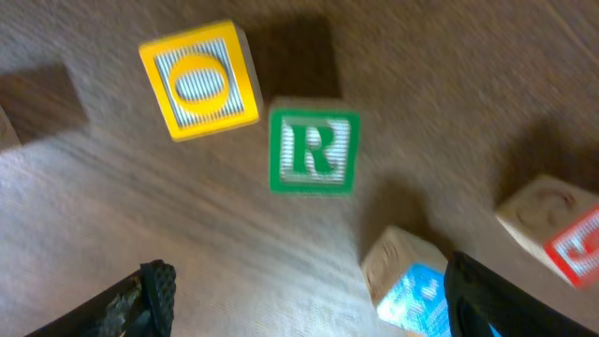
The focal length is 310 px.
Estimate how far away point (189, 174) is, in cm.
13.8
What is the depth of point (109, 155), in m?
0.133
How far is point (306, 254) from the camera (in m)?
0.154
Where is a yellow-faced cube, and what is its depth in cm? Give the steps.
Pixel: (198, 65)
Endpoints: (189, 31), (217, 131)
Apparent span = √((217 − 189)² + (131 − 31)²) = 104 px
Physical span ≈ 3.1 cm
Distance from the camera = focal length × physical span / apparent span = 310 × 3.1 / 104 = 9.2 cm
